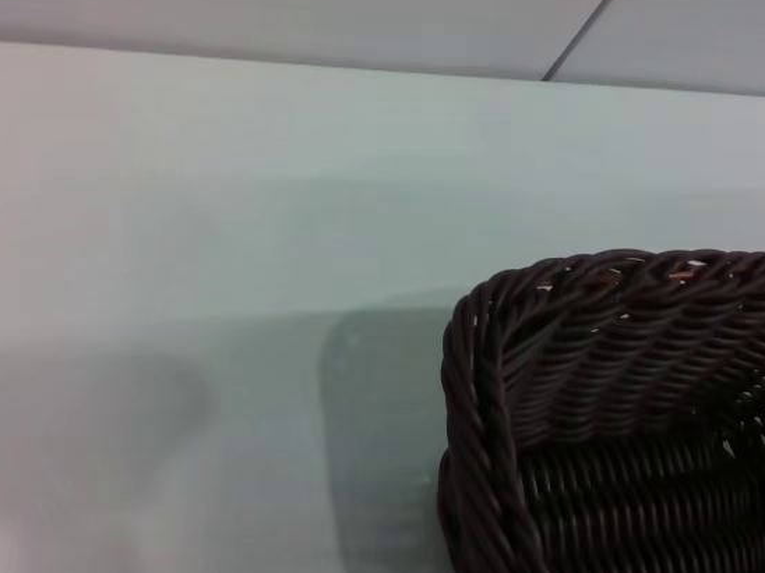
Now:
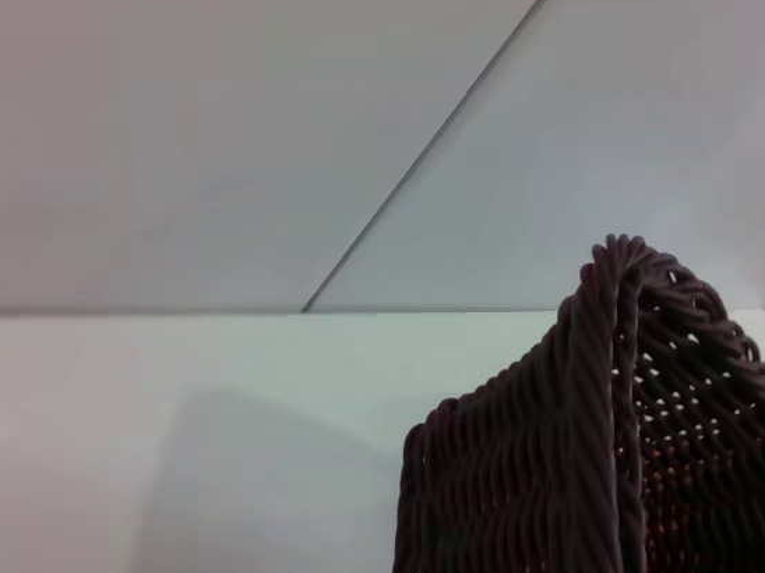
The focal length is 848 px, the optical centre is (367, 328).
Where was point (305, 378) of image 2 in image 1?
[542, 156]
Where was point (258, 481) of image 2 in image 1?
[479, 264]
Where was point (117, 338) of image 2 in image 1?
[331, 91]
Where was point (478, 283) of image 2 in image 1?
out of view
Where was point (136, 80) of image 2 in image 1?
out of view
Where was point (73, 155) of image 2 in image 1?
out of view
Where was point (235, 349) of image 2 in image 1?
[462, 115]
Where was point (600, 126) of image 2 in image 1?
out of view
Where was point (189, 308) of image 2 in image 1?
[412, 63]
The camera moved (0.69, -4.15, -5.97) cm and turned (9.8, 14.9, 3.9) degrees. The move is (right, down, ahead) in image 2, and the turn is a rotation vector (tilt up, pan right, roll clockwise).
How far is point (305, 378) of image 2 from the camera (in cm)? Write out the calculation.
Match in image 1: (542, 156)
Lens distortion: small
Without the rotation = (542, 156) rotated by (-9.8, -14.9, -3.9) degrees = (311, 302)
Parallax in y = 302 − 378 = -76 px
Pixels from centre = 302 − 328 = -26 px
Depth = (focal length × move down − pixels from centre × move ahead) / parallax = (848 × (-4.15) − (-26) × (-5.97)) / (-76) = (-3519.2 − 155.22) / (-76) = -3674.42 / (-76) = 48.3 cm
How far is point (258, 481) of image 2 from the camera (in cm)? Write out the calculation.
Match in image 1: (479, 264)
Lens distortion: small
Without the rotation = (479, 264) rotated by (-9.8, -14.9, -3.9) degrees = (257, 410)
Parallax in y = 410 − 481 = -71 px
Pixels from centre = 410 − 328 = 82 px
Depth = (focal length × move down − pixels from centre × move ahead) / parallax = (848 × (-4.15) − 82 × (-5.97)) / (-71) = (-3519.2 − (-489.54)) / (-71) = -3029.66 / (-71) = 42.7 cm
